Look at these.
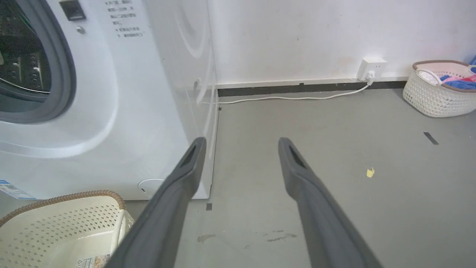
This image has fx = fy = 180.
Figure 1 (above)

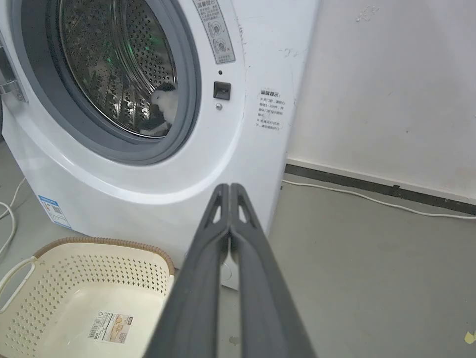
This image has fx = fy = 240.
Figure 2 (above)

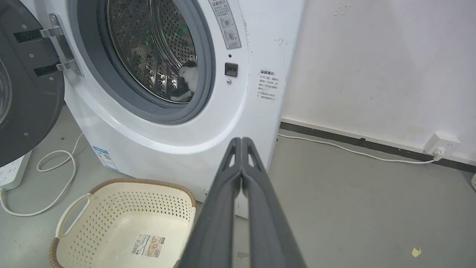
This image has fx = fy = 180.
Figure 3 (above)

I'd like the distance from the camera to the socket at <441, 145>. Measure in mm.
791 mm.
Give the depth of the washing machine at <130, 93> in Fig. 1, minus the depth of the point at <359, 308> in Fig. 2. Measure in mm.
-324 mm.
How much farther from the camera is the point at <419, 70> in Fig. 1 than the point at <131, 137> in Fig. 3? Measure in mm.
248 mm.
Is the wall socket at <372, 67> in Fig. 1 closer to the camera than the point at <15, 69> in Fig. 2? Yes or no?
No.
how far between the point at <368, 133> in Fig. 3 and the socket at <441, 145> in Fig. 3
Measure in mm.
325 mm.
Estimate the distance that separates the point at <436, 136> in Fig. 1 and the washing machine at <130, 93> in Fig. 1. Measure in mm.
1035 mm.
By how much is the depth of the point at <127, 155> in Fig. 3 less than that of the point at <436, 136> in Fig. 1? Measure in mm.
112 mm.
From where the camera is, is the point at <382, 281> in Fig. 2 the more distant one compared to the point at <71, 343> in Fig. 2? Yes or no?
Yes.
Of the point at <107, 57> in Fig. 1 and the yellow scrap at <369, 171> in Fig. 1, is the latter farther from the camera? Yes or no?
Yes.
